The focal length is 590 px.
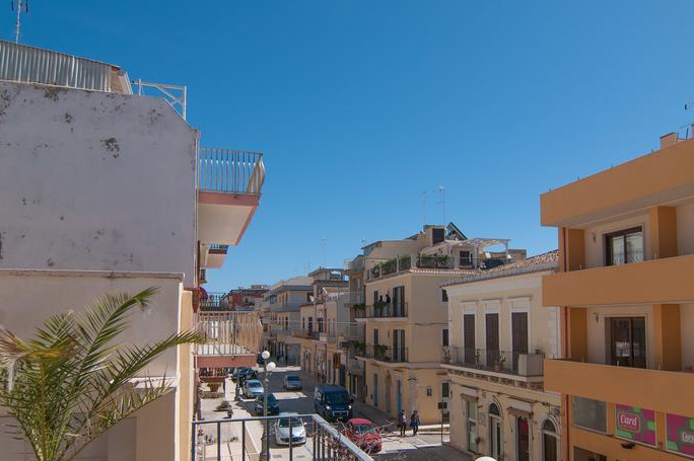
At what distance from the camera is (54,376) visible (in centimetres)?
346

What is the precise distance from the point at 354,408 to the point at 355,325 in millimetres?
6431

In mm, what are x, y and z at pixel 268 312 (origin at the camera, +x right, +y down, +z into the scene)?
(-9746, 10454, 74201)

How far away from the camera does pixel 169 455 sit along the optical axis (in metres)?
4.09

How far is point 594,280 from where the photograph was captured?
1474 centimetres

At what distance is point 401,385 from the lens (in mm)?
31645

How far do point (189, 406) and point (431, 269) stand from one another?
2651cm

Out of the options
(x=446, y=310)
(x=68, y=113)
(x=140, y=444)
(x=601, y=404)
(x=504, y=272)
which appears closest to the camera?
(x=140, y=444)

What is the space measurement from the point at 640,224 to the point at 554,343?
475 centimetres

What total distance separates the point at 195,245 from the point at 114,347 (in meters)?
6.40

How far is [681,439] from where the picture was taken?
1238 cm

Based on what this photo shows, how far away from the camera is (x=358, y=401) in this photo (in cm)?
3826

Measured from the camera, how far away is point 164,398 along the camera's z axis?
13.6 ft

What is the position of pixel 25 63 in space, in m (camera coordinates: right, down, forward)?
(-5.57, -2.88, 10.93)

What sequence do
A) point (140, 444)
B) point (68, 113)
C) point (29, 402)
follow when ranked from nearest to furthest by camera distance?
1. point (29, 402)
2. point (140, 444)
3. point (68, 113)

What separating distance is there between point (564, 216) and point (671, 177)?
375 centimetres

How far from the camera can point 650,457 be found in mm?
13274

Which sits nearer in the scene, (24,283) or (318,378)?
(24,283)

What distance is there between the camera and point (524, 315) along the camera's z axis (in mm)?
19132

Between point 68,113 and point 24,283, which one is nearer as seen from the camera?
point 24,283

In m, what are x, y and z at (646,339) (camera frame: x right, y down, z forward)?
(7.41, 2.71, 13.95)

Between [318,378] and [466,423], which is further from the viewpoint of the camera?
[318,378]

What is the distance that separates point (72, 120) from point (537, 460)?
624 inches
